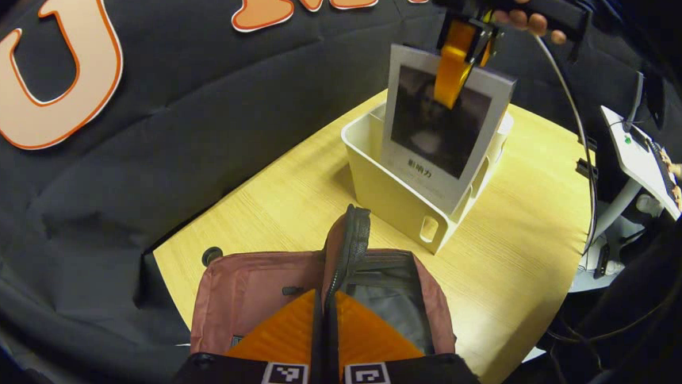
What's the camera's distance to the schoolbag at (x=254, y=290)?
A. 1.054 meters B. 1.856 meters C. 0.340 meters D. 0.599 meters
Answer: C
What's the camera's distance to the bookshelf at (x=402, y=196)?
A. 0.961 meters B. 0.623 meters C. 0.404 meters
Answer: C
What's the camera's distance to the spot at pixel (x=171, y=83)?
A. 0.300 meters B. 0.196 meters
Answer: A
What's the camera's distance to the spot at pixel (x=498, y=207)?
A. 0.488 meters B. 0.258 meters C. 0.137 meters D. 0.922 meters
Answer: A
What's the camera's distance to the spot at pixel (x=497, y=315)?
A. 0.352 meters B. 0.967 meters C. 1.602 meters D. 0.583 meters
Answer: A
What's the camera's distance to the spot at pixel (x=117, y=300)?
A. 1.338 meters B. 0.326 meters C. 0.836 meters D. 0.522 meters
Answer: B
